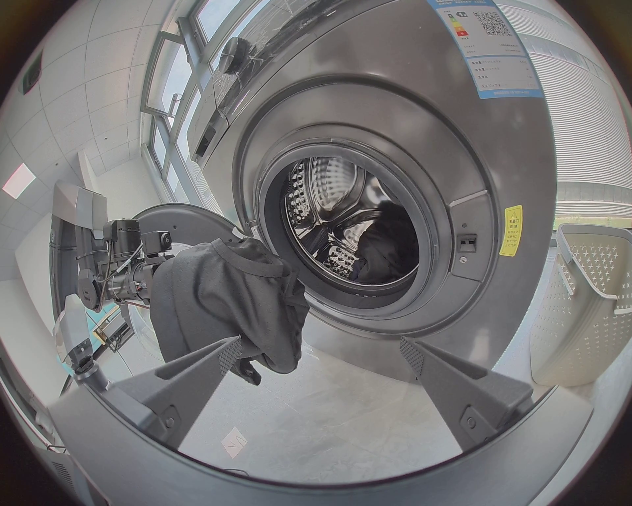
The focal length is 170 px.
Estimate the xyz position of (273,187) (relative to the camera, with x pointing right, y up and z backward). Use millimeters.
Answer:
(-74, 112, -277)

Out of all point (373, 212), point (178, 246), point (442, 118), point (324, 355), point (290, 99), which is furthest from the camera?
point (324, 355)

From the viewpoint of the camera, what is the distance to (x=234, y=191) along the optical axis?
32.4 centimetres

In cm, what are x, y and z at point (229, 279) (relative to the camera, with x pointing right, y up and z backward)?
(-8.1, -2.5, -14.8)

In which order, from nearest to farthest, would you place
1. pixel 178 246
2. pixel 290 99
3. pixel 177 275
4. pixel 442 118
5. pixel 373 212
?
pixel 442 118, pixel 177 275, pixel 290 99, pixel 178 246, pixel 373 212

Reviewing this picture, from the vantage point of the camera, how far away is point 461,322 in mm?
190

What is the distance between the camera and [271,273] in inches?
6.48

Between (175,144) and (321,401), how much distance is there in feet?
9.923

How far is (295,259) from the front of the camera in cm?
40.2

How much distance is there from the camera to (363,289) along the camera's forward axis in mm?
371

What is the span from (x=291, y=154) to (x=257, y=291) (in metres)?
0.175

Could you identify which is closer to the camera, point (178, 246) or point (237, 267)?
point (237, 267)

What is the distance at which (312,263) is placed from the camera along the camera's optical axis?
42.7 centimetres

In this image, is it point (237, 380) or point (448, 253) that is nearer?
point (448, 253)

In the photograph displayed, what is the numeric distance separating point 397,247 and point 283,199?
262mm

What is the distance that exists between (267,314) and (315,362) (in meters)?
0.552

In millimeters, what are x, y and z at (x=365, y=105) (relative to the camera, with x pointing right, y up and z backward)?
(47, 141, -129)

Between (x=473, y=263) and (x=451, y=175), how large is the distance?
0.329 ft

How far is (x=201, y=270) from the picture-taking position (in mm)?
146

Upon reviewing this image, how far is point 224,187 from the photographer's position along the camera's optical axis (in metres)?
0.338

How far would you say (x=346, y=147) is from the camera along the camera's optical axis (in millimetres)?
164

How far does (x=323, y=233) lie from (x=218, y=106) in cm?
47.6

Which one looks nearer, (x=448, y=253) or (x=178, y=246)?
(x=448, y=253)
